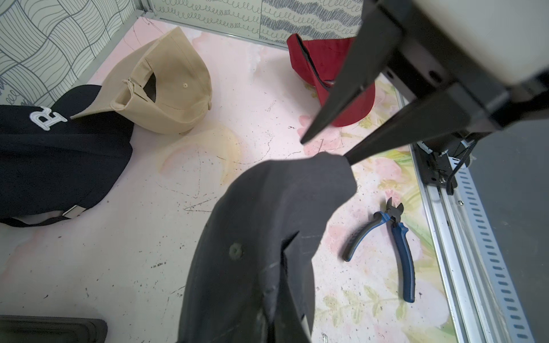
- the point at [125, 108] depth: 24.0 cm
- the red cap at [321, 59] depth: 48.6 cm
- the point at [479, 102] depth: 8.6 cm
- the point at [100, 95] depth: 34.8 cm
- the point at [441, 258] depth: 33.8 cm
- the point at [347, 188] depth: 11.2 cm
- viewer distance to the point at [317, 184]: 10.5 cm
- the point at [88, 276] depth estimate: 25.5 cm
